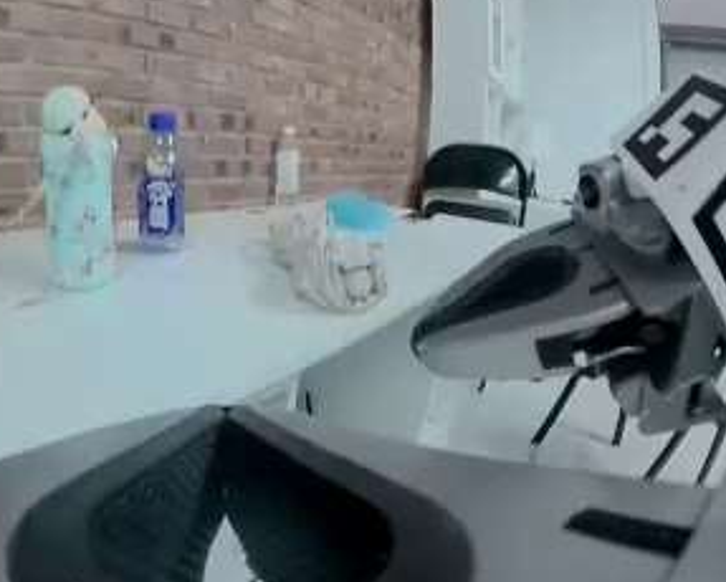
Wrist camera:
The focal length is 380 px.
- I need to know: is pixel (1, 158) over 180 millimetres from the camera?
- Yep.
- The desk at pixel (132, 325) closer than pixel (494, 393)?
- Yep.
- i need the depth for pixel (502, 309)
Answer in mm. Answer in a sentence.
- The depth is 197 millimetres.
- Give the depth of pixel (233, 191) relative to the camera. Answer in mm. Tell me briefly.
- Estimated at 922 millimetres.
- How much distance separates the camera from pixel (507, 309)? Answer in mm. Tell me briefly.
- Looks like 194 millimetres.
